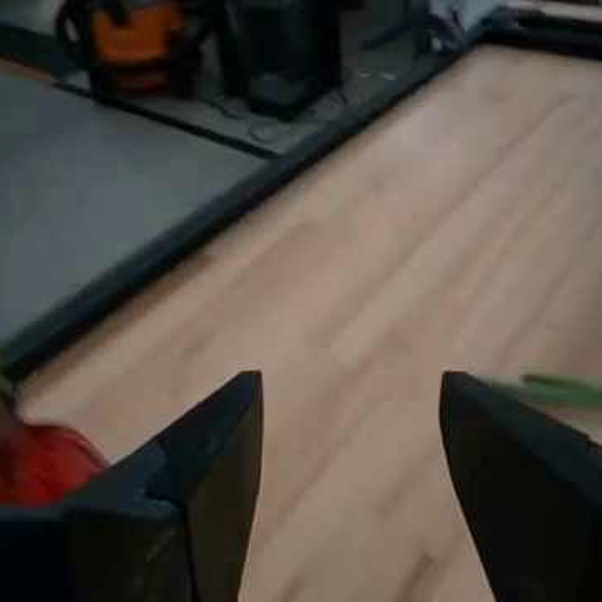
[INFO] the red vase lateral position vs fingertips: Left: 4.4 inches
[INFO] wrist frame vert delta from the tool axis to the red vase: Down: 2.4 inches
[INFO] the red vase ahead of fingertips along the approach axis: 2.5 inches
